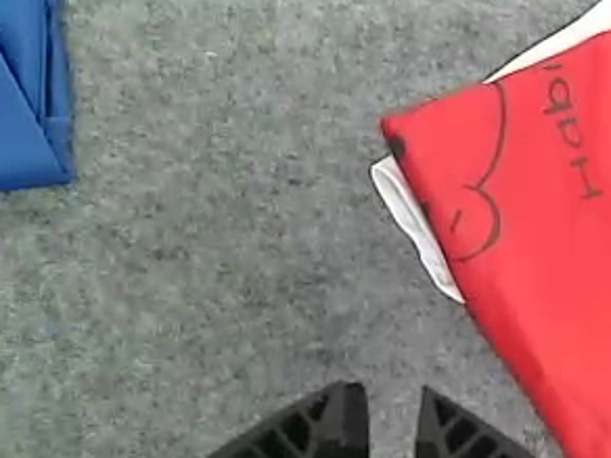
Q: depth of the point at 354,122 relative to the point at 3,36, how much more
No need to be exact.
A: roughly 0.06 m
Q: How far do you reckon the point at 524,178 is from the point at 256,260? No need to be exact.
A: roughly 0.10 m
Q: The point at 398,371 is how far from the camera? No need to be exact.
A: roughly 0.32 m
Q: I want to know how far the point at 3,36 is from the point at 398,371. No need to be exact.
A: roughly 0.16 m
Q: Along the viewing direction, how far away is the point at 490,32? No need to be exact.
A: roughly 0.39 m
